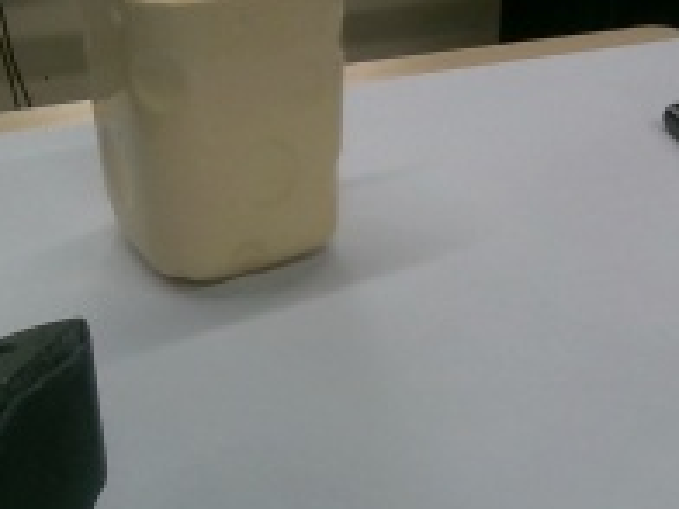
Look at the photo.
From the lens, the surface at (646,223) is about 357 mm away.
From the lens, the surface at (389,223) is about 350 mm away.
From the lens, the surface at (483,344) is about 272 mm away.
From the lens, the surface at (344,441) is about 228 mm away.
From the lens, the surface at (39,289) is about 297 mm away.
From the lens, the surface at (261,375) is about 255 mm away.
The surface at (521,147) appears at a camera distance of 434 mm.
